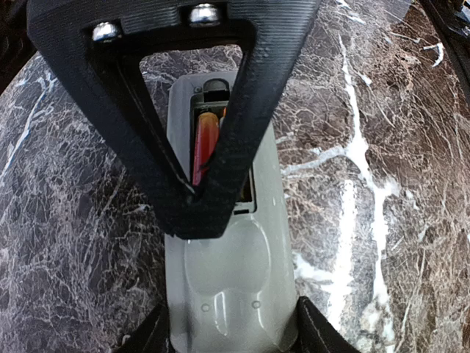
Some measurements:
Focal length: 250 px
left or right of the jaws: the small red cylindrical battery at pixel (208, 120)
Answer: left
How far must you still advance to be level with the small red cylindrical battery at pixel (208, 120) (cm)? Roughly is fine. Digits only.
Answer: 4
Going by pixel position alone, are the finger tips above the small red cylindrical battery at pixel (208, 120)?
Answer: no
